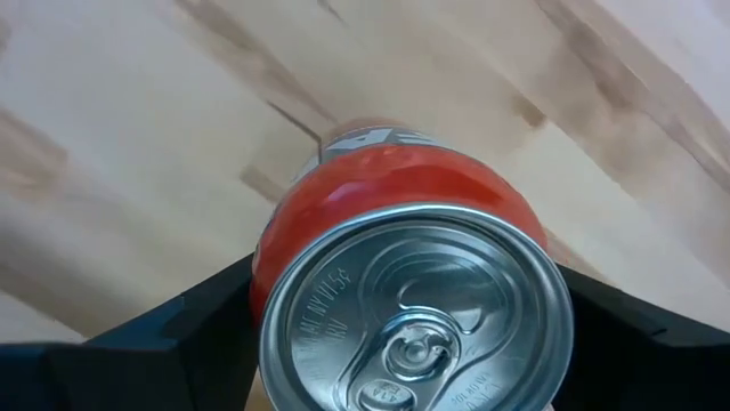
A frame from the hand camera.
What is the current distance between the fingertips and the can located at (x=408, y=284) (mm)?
36
